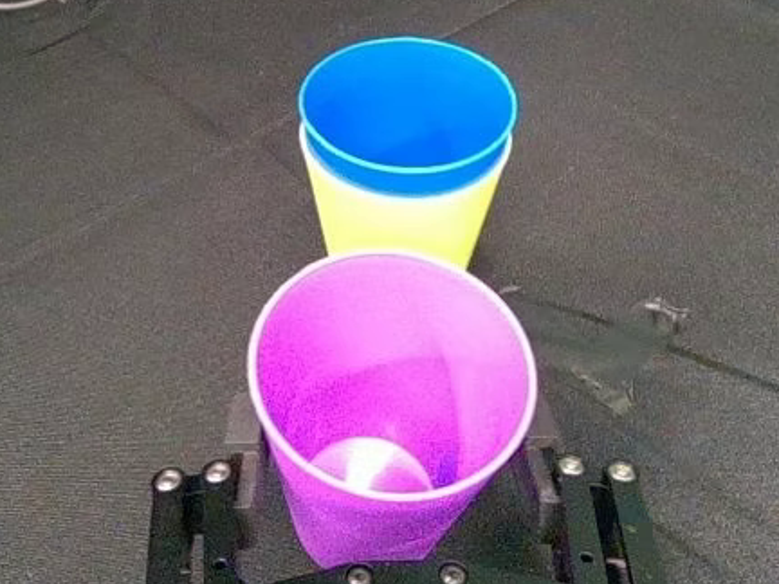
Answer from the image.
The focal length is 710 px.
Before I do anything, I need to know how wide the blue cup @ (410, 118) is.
Maybe 6.4 centimeters.
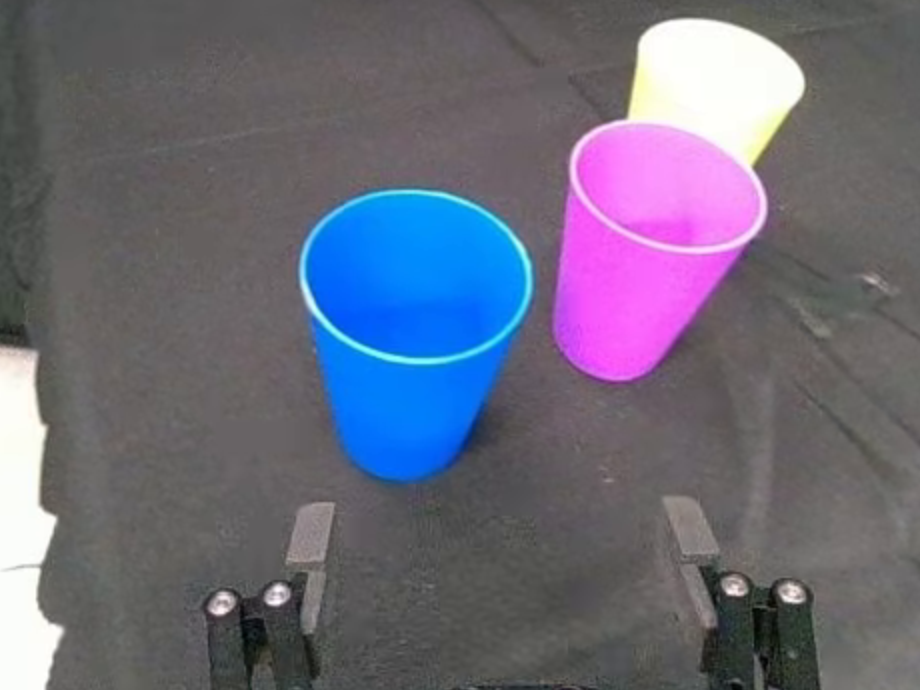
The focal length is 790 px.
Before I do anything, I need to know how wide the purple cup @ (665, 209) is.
Maybe 5.6 centimeters.
